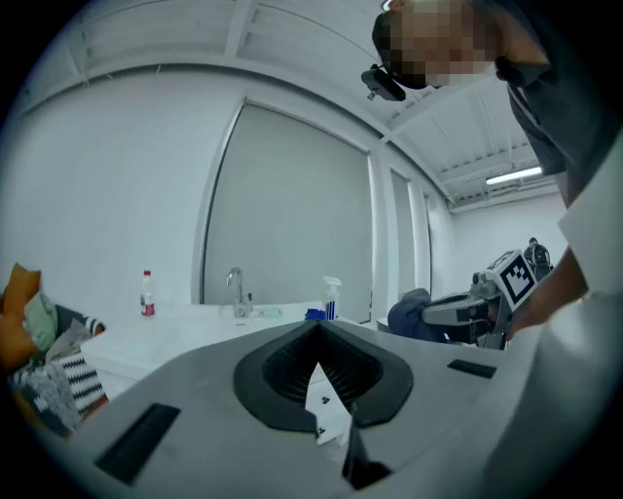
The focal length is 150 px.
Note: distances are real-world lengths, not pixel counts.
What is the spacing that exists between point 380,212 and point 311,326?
1.747 meters

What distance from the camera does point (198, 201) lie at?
26.24 inches

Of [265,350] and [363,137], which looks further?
[363,137]

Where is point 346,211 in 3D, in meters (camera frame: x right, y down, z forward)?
(0.313, -0.378, 1.422)

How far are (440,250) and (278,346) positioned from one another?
351.8cm

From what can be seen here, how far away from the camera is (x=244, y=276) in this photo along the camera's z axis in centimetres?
92.6

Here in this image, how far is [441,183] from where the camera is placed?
234.8cm

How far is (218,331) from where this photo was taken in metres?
0.526

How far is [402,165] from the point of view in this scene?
191.8 cm

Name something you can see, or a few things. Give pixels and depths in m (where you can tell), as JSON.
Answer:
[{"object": "counter", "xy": [185, 331]}, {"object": "faucet", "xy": [238, 292], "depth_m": 0.686}, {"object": "red-capped bottle", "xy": [147, 293]}]

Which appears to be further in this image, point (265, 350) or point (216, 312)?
point (216, 312)

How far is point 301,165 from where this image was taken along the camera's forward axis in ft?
3.973

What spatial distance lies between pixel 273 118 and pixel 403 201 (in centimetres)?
208.8

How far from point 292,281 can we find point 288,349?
3.428 ft

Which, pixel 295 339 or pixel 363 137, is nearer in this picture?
pixel 295 339

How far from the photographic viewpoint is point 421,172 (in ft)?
7.246

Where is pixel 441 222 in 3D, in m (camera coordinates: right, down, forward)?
(2.672, -0.552, 2.513)

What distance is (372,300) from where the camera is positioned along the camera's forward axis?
60.93 inches
